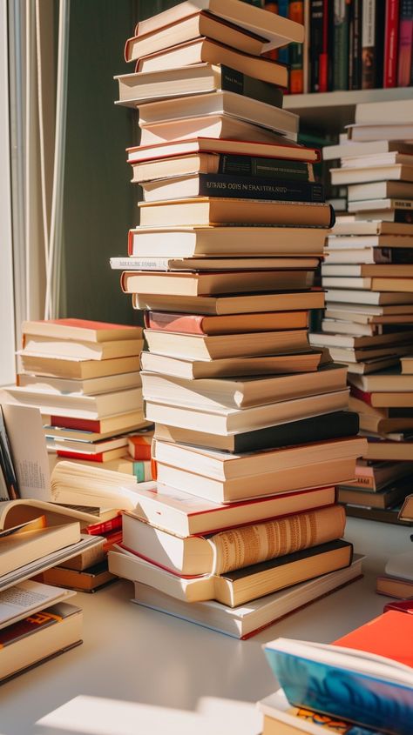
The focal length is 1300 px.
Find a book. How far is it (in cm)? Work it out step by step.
Pixel: (237, 578)
Edge pixels: (113, 573), (350, 563)
Size in pixels = sqrt((350 - 113)^2 + (573 - 563)^2) = 237 px
True size: about 24.0 cm
Depth = focal length * true size / size in pixels = 1300 * 24.0 / 237 = 131.6 cm
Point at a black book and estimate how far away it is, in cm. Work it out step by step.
Pixel: (272, 433)
Edge pixels: (155, 437), (357, 426)
Size in pixels = sqrt((357 - 155)^2 + (437 - 426)^2) = 202 px
True size: about 21.4 cm
Depth = focal length * true size / size in pixels = 1300 * 21.4 / 202 = 137.7 cm
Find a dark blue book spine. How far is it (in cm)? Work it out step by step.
Pixel: (260, 189)
Edge pixels: (199, 183), (323, 193)
Size in pixels = sqrt((323 - 199)^2 + (193 - 183)^2) = 124 px
True size: about 13.0 cm
Depth = focal length * true size / size in pixels = 1300 * 13.0 / 124 = 136.3 cm
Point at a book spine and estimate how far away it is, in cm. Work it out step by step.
Pixel: (274, 538)
Edge pixels: (213, 556), (344, 517)
Size in pixels = sqrt((344 - 213)^2 + (556 - 517)^2) = 137 px
True size: about 14.0 cm
Depth = focal length * true size / size in pixels = 1300 * 14.0 / 137 = 132.8 cm
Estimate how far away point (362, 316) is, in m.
1.684
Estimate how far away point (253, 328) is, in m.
1.378
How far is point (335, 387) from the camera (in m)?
1.433
